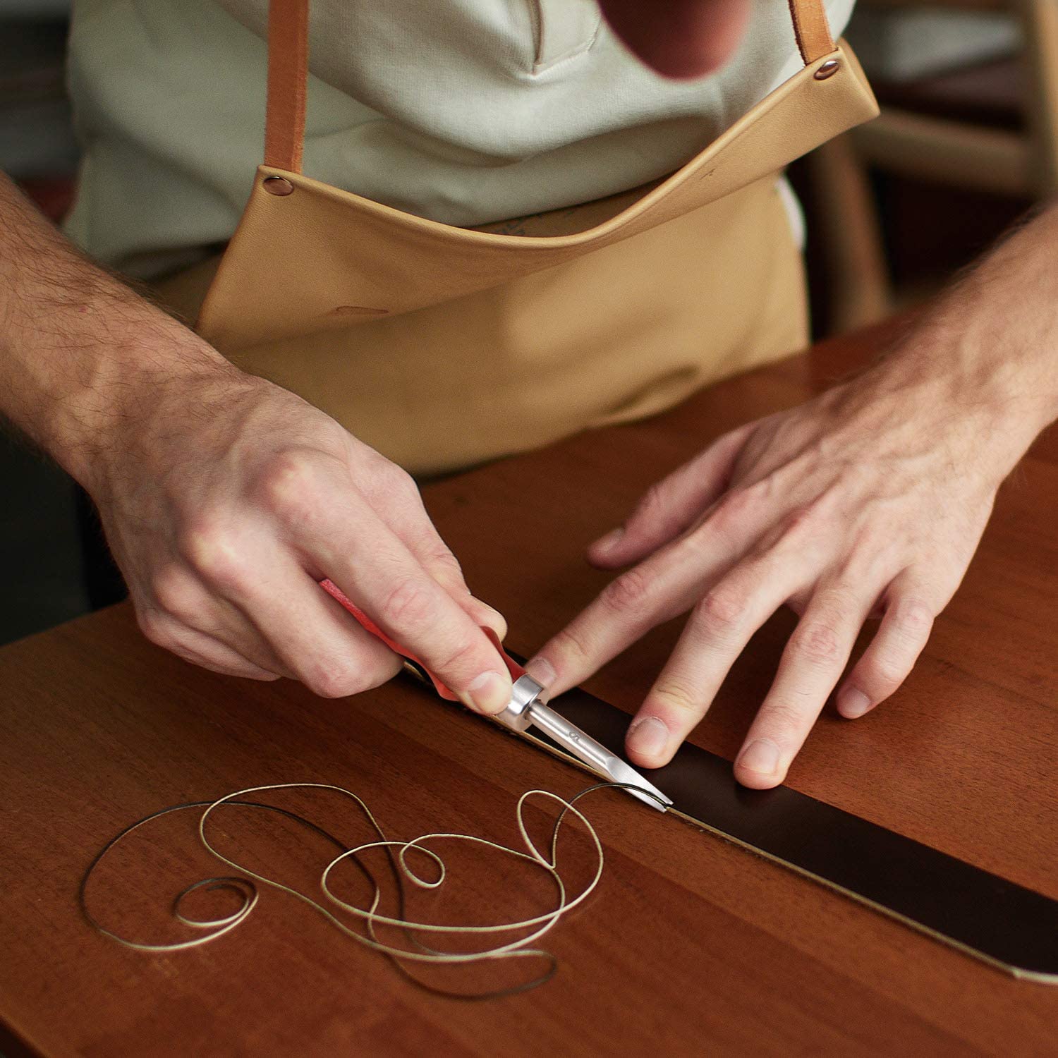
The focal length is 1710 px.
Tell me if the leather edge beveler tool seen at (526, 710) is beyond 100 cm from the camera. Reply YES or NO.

NO.

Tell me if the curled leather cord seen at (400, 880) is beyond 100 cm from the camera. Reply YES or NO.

NO.

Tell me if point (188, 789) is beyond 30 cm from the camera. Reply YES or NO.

YES.

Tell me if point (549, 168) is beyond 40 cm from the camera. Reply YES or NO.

YES.

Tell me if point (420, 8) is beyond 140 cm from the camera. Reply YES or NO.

NO.

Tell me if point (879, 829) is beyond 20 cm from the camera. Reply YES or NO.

YES.

